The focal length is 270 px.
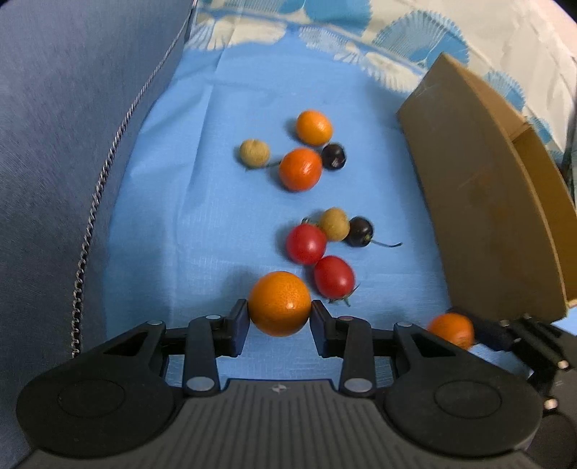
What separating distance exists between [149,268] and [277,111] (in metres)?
0.217

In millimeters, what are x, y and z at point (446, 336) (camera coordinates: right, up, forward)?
(112, -64, 148)

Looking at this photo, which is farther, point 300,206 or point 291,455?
point 300,206

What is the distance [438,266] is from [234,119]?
272mm

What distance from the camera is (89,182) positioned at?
0.456ft

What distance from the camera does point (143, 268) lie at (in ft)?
0.582

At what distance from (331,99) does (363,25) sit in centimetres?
25.9

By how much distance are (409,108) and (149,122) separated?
1.139 feet

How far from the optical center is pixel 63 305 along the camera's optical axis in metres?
0.107

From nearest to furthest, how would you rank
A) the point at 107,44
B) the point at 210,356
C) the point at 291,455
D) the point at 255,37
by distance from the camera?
the point at 291,455 → the point at 210,356 → the point at 107,44 → the point at 255,37

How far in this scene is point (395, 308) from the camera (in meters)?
0.222

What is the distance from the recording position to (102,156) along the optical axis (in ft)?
0.505

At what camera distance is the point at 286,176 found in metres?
0.224

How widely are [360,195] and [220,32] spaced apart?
368 mm

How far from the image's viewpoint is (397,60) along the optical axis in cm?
44.5

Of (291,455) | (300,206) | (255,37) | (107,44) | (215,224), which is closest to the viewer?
(291,455)

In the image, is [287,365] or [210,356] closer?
[210,356]

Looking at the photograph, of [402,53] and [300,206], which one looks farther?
[402,53]

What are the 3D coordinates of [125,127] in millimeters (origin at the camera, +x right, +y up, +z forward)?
(-133, 98, 188)

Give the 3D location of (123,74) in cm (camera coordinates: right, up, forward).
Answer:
(-12.3, 13.0, 15.2)

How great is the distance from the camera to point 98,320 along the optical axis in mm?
145

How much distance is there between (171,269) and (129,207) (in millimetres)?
65

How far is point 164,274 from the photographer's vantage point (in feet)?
0.592
